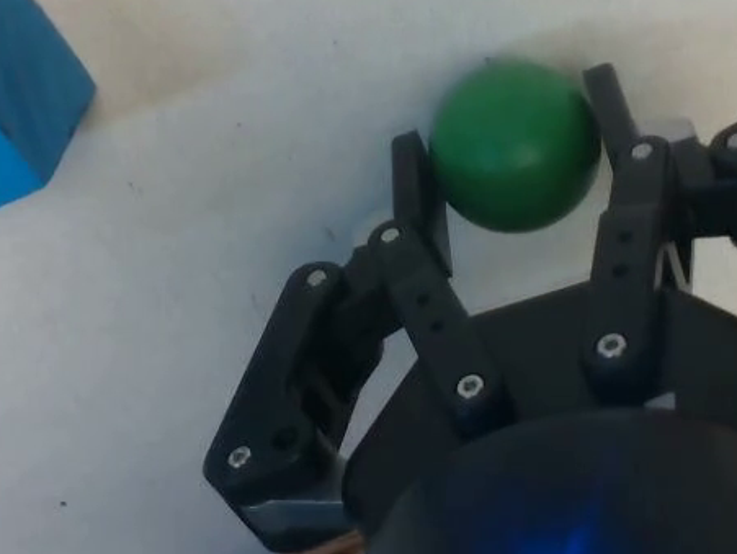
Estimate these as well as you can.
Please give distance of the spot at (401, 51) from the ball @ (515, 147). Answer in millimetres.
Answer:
about 47 millimetres
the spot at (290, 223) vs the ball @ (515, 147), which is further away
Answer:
the spot at (290, 223)
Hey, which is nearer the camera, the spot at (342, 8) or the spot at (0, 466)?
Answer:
the spot at (342, 8)
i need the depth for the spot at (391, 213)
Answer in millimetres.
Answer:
about 283 millimetres
